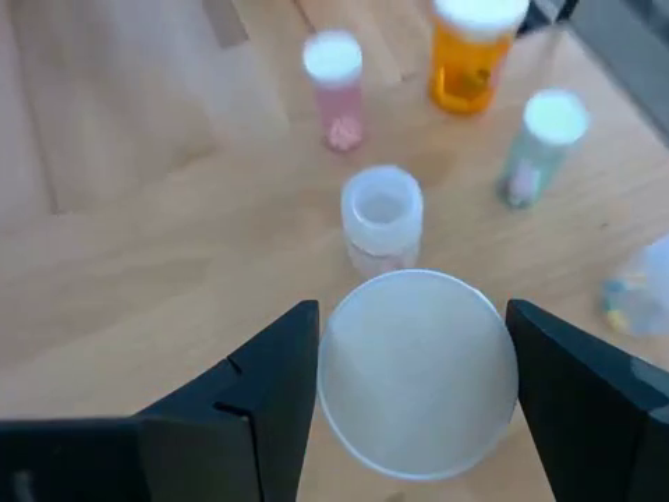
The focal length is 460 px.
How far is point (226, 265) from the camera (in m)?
0.227
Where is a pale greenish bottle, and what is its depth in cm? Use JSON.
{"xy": [556, 117], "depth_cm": 18.3}
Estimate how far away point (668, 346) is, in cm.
20.9
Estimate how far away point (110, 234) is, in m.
0.235
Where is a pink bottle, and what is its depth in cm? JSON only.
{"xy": [333, 56], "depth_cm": 19.9}
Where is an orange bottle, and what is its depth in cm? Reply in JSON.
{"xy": [475, 23], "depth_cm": 19.8}
